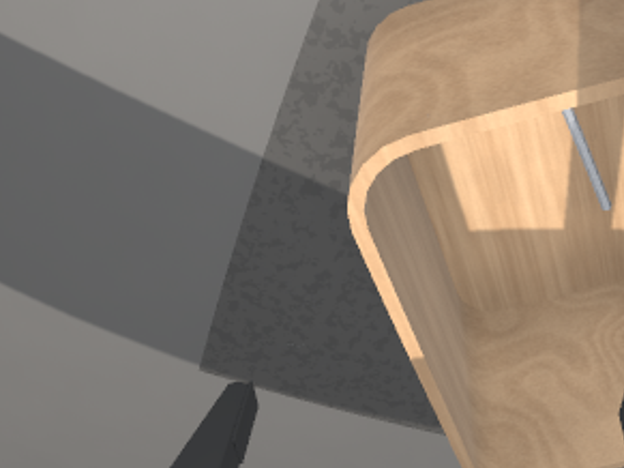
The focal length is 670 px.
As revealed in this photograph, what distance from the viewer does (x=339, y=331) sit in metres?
0.28

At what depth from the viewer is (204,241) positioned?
0.860 feet

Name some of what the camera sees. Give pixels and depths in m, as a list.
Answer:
- bin [543,226]: 0.236 m

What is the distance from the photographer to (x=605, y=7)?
0.14m

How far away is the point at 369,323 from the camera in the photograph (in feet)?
0.91

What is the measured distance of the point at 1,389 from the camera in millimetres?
341

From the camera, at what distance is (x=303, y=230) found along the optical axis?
0.25 metres

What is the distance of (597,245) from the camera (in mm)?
239

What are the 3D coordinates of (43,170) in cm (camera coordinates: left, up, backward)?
(10.7, 2.4, -25.1)

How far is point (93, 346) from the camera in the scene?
0.31 meters

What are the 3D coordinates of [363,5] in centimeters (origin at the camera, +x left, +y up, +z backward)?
(-1.5, 7.1, -19.9)
